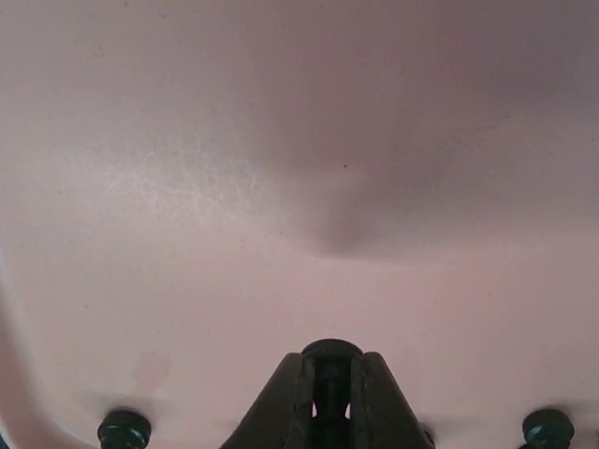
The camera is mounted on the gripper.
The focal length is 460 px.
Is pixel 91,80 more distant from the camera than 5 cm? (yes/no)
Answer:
Yes.
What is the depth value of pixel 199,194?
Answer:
11.5 cm.
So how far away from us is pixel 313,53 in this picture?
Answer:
9.5 cm.
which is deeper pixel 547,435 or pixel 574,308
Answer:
Pixel 547,435.
